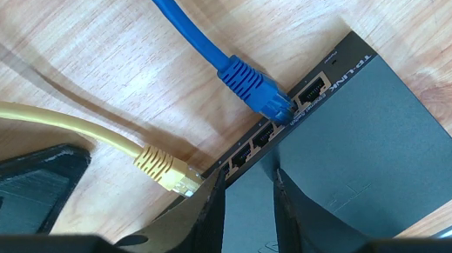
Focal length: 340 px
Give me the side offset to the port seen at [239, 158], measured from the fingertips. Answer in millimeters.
5 mm to the left
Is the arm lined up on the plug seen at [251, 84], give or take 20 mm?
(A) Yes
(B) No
B
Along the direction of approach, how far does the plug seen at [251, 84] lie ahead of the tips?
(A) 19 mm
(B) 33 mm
A
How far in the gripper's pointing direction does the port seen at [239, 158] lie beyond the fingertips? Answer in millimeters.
11 mm
